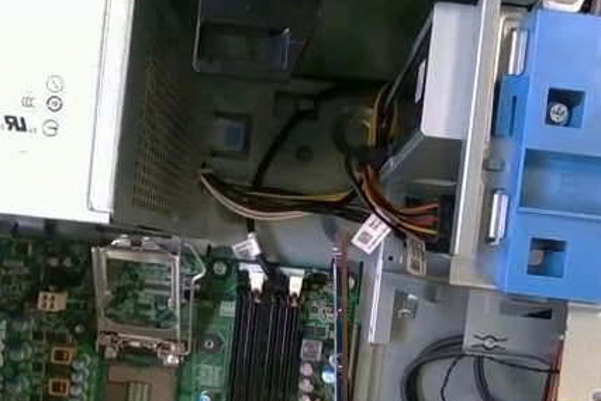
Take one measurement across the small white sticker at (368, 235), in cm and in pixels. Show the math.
True span ~ 1.9 cm
Edges: (357, 247), (383, 221)
Span in the image = sqrt((383 - 357)**2 + (247 - 221)**2) = 37 px
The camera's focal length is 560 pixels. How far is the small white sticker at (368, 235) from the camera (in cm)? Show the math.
Distance from the camera = focal length * true span / span in the image = 560 * 1.9 / 37 = 28.8 cm
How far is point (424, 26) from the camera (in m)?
0.185
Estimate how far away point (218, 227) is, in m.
0.325
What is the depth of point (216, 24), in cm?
17.0
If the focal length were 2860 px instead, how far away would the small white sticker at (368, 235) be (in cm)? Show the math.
Distance from the camera = focal length * true span / span in the image = 2860 * 1.9 / 37 = 146.9 cm
